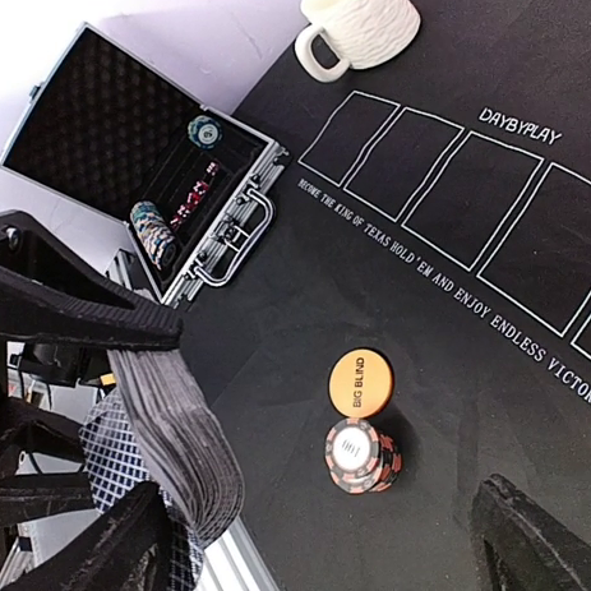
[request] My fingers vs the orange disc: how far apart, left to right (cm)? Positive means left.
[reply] -3.2
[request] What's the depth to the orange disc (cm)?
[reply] 29.4
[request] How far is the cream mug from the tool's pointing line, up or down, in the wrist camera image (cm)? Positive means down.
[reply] -16.1
